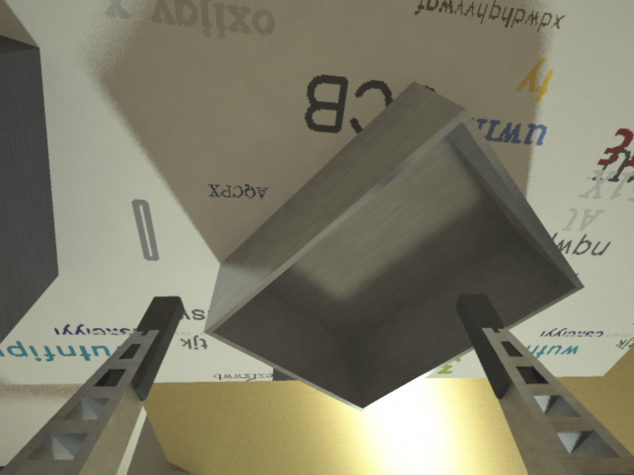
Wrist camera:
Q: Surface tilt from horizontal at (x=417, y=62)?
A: roughly 0°
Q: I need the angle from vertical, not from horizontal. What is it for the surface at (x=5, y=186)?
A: roughly 0°
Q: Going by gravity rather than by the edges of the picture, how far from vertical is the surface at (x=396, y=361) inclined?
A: roughly 0°
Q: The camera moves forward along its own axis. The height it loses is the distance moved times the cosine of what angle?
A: roughly 35°
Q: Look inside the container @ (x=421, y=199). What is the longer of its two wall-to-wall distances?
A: roughly 14.2 centimetres
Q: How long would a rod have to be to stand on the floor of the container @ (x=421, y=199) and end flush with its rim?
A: roughly 5.0 centimetres
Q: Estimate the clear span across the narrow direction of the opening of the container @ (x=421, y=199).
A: roughly 11.7 centimetres
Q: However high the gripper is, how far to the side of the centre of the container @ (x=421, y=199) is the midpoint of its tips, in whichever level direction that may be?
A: roughly 5.3 centimetres
